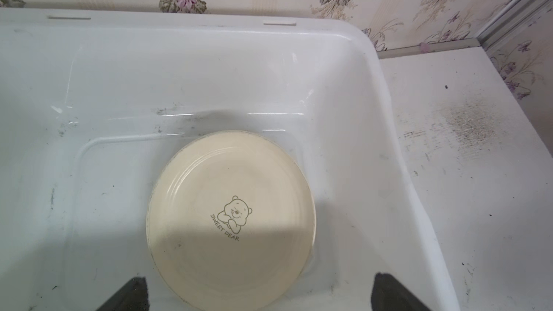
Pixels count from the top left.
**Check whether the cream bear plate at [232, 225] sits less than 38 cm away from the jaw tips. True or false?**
True

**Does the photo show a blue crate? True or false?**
False

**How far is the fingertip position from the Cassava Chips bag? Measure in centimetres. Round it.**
No Cassava Chips bag visible

